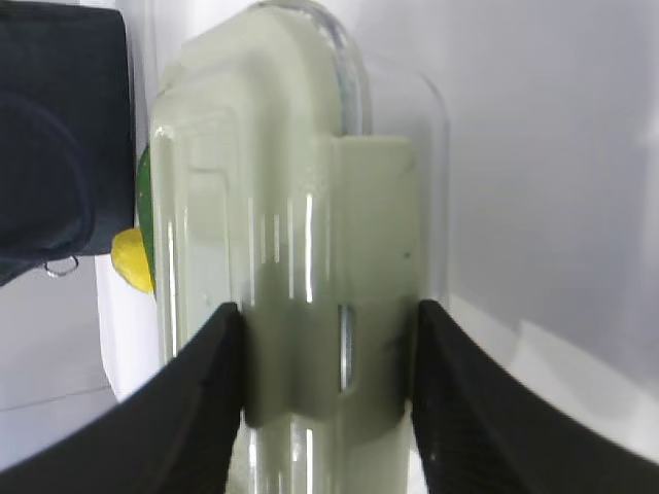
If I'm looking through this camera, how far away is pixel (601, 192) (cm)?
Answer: Roughly 10.7 cm.
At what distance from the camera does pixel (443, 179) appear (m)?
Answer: Roughly 0.145 m.
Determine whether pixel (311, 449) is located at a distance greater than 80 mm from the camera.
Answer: yep
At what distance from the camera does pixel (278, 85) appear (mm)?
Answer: Depth: 102 mm.
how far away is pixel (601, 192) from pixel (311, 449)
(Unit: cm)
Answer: It comes to 8.1 cm.
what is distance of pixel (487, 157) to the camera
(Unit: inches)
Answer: The depth is 5.2 in.
